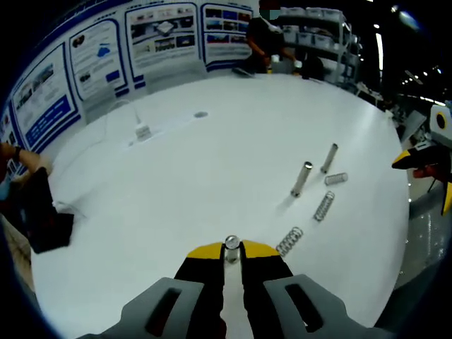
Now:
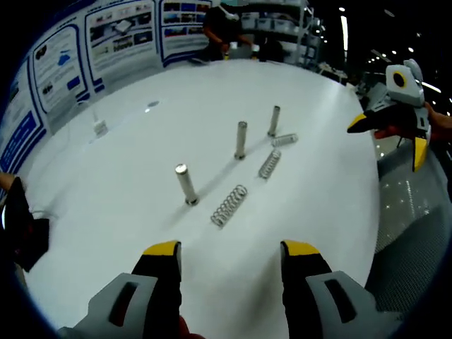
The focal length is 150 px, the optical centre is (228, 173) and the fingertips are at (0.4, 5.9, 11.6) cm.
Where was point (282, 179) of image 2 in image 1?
[332, 222]
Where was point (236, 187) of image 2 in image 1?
[293, 229]
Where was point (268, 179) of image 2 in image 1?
[321, 221]
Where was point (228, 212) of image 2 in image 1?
[283, 253]
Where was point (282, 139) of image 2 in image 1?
[334, 177]
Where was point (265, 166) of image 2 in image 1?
[320, 209]
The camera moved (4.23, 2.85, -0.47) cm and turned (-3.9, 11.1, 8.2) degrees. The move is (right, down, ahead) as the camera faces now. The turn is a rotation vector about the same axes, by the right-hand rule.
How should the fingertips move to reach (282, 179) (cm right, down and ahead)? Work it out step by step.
In image 1: (332, 222)
Lens distortion: too large to triangulate
Depth by eye ≈ 19.5 cm
Right of the camera ≈ 7.3 cm
Down from the camera ≈ 0.9 cm
From the fingertips = (right, down, depth) - fingertips = (7.3, 0.9, 19.5) - (0.4, 5.9, 11.6) = (6.9, -5.0, 7.9) cm
Between the fingers? no
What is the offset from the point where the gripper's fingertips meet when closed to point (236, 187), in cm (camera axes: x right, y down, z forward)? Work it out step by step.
In image 1: (293, 229)
Lens distortion: too large to triangulate
Depth by eye ≈ 17.6 cm
Right of the camera = (x - centre x) · depth / focal length = (236 - 228) · 17.6 / 150 = 0.9 cm
Down from the camera = (y - centre y) · depth / focal length = (187 - 173) · 17.6 / 150 = 1.6 cm
From the fingertips = (right, down, depth) - fingertips = (0.9, 1.6, 17.6) - (0.4, 5.9, 11.6) = (0.5, -4.3, 6.0) cm
Between the fingers? no
